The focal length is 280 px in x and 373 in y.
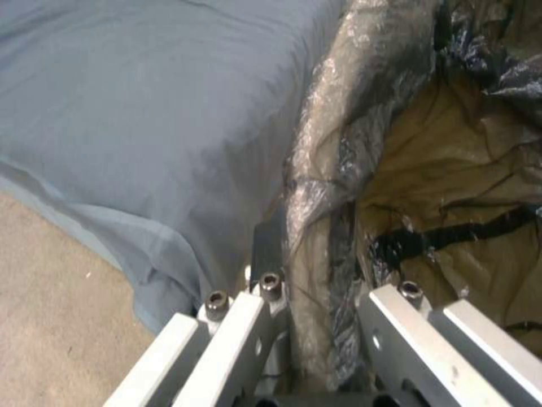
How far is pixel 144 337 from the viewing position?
51.1cm

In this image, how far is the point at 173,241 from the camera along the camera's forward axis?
0.882 ft

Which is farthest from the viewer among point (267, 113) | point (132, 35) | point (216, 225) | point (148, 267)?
point (132, 35)

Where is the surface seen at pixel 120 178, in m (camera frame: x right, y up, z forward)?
(-0.158, 0.024, 0.290)

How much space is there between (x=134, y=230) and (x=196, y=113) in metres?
0.15

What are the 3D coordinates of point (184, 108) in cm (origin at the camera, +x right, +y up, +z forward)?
(-11.1, 9.8, 35.9)

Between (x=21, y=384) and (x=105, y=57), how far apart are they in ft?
1.43

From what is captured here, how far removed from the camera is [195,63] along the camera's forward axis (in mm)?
426

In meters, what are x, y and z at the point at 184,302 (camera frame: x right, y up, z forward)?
(-0.085, -0.070, 0.275)

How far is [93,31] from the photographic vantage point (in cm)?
50.3

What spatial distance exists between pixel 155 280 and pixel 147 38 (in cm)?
37.2

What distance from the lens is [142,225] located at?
262mm

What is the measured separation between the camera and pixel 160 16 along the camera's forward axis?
1.756 feet

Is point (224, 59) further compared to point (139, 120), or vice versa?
point (224, 59)

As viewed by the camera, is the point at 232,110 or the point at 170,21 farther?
the point at 170,21

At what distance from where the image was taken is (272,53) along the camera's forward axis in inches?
17.69

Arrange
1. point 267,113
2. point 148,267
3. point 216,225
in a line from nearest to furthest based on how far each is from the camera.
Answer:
1. point 148,267
2. point 216,225
3. point 267,113

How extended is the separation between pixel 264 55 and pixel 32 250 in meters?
0.61

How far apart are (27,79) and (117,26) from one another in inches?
6.70

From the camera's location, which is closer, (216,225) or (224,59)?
(216,225)

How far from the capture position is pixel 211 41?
18.44 inches

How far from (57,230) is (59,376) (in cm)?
28.4

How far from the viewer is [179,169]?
0.30m
